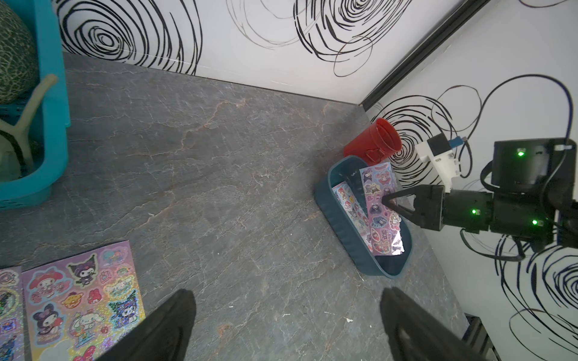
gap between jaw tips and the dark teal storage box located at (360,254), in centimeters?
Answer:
35.3 centimeters.
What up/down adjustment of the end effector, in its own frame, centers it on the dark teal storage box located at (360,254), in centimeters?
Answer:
Down 21.5 centimeters.
